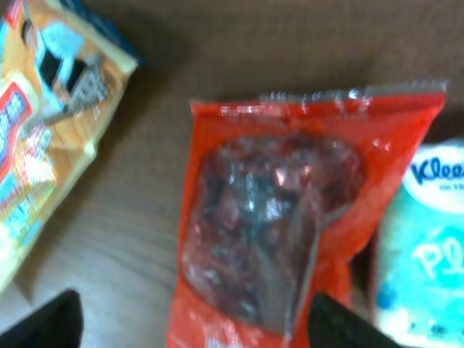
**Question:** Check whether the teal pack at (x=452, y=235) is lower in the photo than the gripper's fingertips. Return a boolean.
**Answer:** False.

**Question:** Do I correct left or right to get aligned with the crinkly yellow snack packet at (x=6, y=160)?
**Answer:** Pretty sure it's left.

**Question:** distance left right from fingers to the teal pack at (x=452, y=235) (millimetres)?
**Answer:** Best guess: 87 mm right.

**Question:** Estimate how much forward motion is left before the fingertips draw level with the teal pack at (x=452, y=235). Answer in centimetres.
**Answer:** 2.4 cm forward.

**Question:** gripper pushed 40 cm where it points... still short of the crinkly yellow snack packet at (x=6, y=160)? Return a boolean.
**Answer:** False

